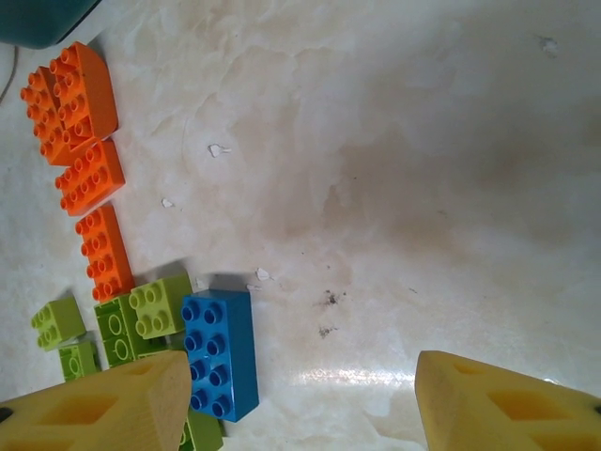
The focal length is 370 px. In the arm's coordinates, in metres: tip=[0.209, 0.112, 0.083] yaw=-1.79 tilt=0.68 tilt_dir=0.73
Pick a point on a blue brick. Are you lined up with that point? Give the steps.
Blue brick: at (218, 352)
Spot straight below the gripper: (398, 301)
Offset right in the picture ≈ -0.082 m
Offset up in the picture ≈ -0.033 m
Picture right, in the arm's axes = (cos(yaw), sin(yaw)) = (cos(-1.79), sin(-1.79)) = (-0.217, -0.976)
Picture up, in the arm's axes = (-sin(yaw), cos(yaw)) = (0.976, -0.217)
Move = offset right × picture right + offset up × picture up = -0.082 × (-0.217, -0.976) + (-0.033) × (0.976, -0.217) = (-0.014, 0.087) m
Goal = tip + move = (0.209, 0.112) + (-0.014, 0.087) = (0.195, 0.199) m
Length of the move = √((-0.014)² + 0.087²) = 0.088 m
Lined up (within 0.02 m)? 0.088 ≥ 0.02, so no
